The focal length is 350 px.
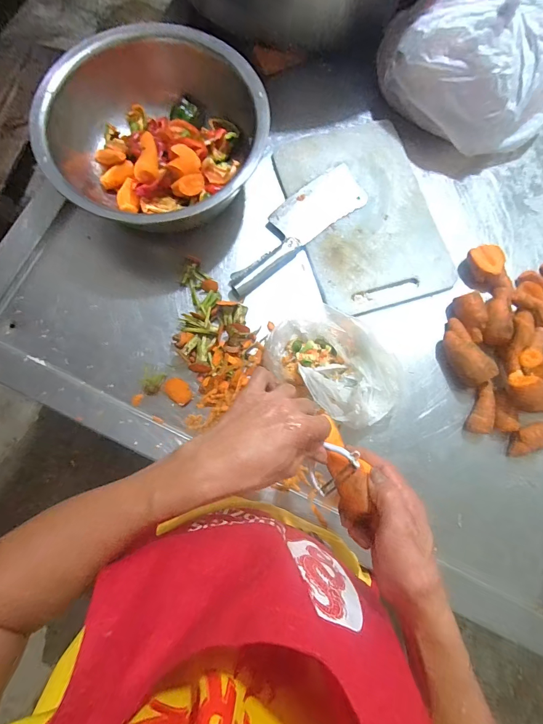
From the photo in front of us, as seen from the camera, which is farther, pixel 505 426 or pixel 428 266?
pixel 428 266

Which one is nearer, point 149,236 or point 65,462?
point 149,236

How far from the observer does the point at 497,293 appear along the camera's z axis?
1.880 feet

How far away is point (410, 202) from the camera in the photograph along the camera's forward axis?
61.5 cm

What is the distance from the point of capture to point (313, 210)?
23.88 inches

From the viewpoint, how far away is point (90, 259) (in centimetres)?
59.7

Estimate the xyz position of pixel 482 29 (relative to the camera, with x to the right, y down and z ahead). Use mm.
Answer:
(313, -492, 514)

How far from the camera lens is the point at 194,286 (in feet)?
1.905

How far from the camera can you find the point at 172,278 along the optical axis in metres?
0.637

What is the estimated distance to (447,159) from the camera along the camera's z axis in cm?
64.3

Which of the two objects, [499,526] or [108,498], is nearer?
[108,498]

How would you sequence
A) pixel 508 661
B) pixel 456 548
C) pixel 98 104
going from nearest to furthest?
pixel 456 548 → pixel 98 104 → pixel 508 661

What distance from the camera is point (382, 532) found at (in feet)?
1.037

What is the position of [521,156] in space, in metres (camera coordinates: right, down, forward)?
(0.474, -0.390, 0.658)

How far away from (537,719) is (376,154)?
5.854 feet

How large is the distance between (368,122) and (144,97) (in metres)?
0.410

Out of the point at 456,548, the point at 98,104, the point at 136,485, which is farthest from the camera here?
the point at 98,104

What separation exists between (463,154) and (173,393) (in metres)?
0.665

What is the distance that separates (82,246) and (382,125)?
586 mm

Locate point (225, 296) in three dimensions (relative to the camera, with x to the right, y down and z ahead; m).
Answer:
(-0.078, -0.110, 0.582)

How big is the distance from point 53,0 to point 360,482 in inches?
95.39

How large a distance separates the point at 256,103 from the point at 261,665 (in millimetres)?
662

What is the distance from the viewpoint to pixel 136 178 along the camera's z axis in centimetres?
55.9
